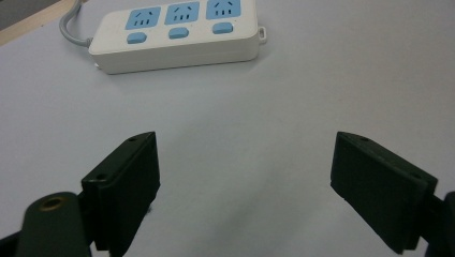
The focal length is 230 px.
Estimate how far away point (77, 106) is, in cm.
22.9
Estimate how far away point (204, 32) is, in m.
0.216
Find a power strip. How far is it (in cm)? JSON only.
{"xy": [201, 32], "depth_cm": 21.7}
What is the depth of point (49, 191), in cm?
18.4
